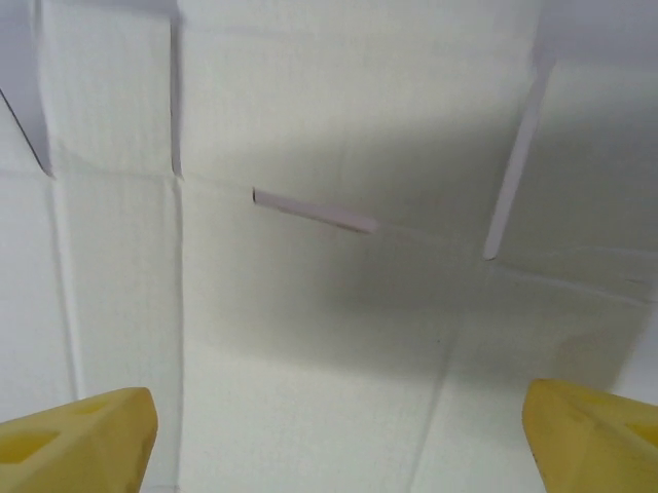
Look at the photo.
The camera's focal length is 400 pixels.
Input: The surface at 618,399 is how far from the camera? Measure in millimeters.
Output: It's about 79 mm away.
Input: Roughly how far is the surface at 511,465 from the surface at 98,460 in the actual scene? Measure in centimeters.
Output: Around 13.3 cm, point to point.
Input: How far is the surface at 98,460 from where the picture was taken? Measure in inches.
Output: That's 2.9 in.
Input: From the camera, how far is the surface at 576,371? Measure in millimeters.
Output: Looks like 131 mm.
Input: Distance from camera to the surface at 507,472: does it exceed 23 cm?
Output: no
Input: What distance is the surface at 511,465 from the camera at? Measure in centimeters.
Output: About 14.2 cm.
